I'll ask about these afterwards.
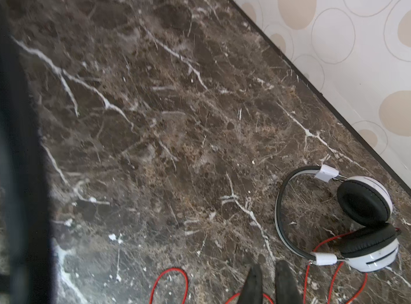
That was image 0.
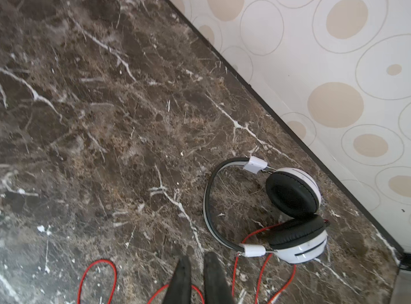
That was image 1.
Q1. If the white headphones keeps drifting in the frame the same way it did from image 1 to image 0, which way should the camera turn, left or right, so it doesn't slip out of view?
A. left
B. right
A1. B

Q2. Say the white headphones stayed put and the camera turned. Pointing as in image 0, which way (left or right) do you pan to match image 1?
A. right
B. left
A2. A

